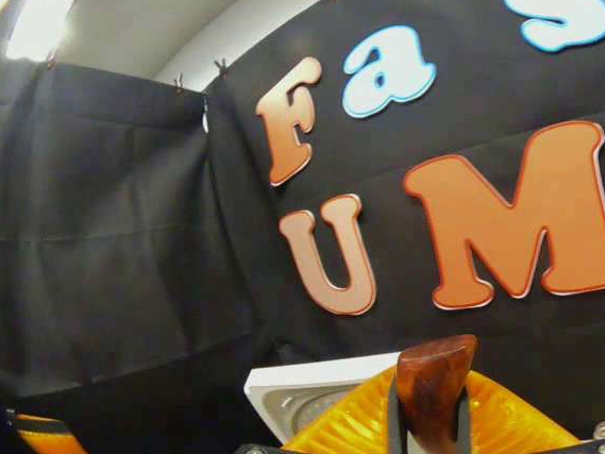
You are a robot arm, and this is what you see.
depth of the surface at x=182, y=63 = 139.6 cm
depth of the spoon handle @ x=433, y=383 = 9.3 cm
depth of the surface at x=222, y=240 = 104.6 cm
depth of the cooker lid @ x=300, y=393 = 30.9 cm
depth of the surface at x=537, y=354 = 44.0 cm
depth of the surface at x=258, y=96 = 94.5 cm
